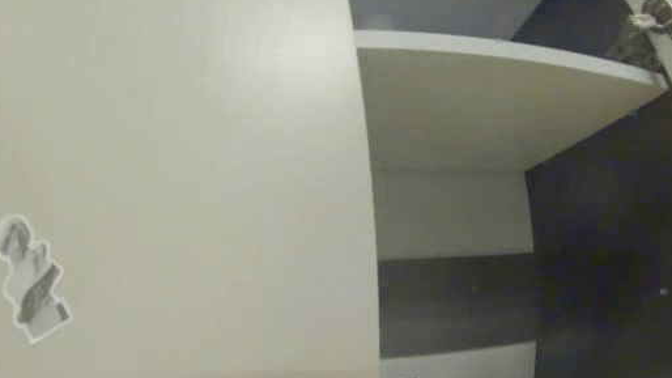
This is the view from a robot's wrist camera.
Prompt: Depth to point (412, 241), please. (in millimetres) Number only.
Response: 447

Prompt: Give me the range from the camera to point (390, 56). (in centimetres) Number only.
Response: 22.9

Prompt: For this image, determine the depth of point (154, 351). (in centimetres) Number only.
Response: 14.2

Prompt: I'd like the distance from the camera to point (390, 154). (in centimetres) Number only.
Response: 40.9

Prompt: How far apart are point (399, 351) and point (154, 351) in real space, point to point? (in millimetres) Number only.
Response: 339

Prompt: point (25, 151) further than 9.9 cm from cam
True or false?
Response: true

